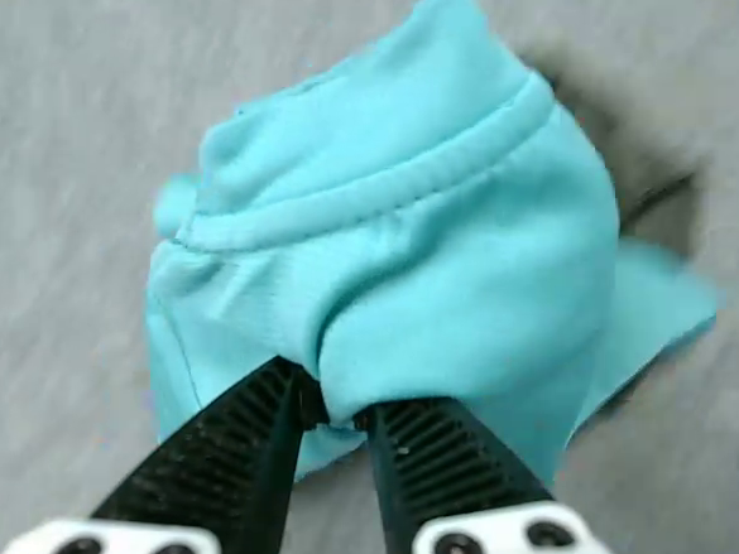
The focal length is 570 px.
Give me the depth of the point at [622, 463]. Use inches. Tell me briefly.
The scene depth at the point at [622, 463] is 10.0 inches.

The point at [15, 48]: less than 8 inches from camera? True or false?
false

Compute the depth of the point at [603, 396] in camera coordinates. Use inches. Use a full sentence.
The distance from the camera to the point at [603, 396] is 9.6 inches.

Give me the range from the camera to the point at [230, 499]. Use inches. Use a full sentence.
The distance between the lens and the point at [230, 499] is 3.3 inches.

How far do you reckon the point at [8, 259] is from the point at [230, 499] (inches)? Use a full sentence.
Going straight from the point at [8, 259] to the point at [230, 499] covers 10.2 inches.

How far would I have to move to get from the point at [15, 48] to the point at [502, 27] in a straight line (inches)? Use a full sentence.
Between the point at [15, 48] and the point at [502, 27], the distance is 10.3 inches.

